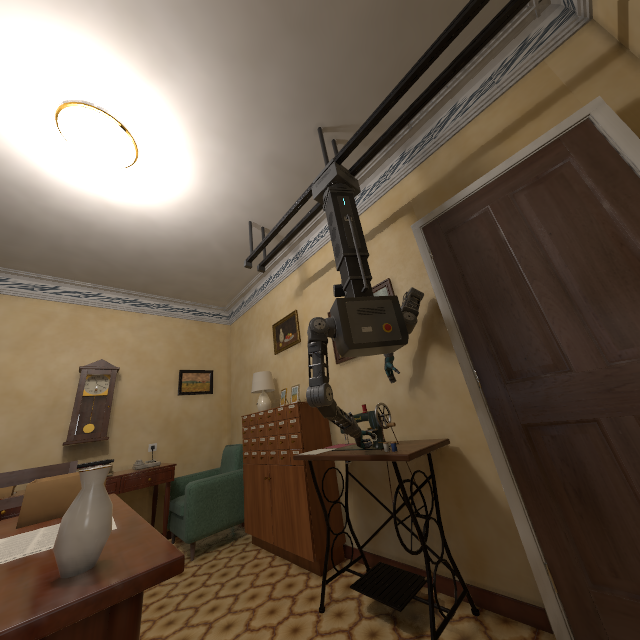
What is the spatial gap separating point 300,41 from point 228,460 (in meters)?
3.647

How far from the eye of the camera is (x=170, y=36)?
1265mm

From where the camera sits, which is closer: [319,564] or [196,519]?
[319,564]

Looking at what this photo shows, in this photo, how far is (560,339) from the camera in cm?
110.0

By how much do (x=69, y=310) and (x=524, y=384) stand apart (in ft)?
13.954

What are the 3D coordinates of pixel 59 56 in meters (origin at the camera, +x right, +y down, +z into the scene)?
(-1.329, -1.344, 1.274)

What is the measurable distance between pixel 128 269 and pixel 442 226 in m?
3.228

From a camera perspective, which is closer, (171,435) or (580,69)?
(580,69)

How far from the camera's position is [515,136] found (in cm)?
143.9

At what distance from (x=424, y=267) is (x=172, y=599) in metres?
2.828

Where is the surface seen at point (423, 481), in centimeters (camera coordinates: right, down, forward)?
(63.6, 99.3, 153.6)

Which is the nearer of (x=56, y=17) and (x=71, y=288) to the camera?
(x=56, y=17)

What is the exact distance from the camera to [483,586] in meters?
1.250

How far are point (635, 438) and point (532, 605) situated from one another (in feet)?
2.894

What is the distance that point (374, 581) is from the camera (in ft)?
4.458

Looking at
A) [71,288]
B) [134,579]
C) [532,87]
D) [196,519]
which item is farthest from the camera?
[71,288]

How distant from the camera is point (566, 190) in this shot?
1.161 metres

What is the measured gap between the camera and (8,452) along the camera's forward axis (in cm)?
226.1

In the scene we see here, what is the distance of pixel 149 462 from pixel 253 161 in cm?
301.5

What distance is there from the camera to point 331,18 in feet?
4.219

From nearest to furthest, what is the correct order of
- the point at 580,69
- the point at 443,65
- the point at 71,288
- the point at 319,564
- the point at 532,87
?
the point at 580,69, the point at 532,87, the point at 443,65, the point at 319,564, the point at 71,288

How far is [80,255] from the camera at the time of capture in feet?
8.378

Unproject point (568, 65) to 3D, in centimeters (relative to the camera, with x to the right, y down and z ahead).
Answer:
(129.8, -132.9, 130.5)
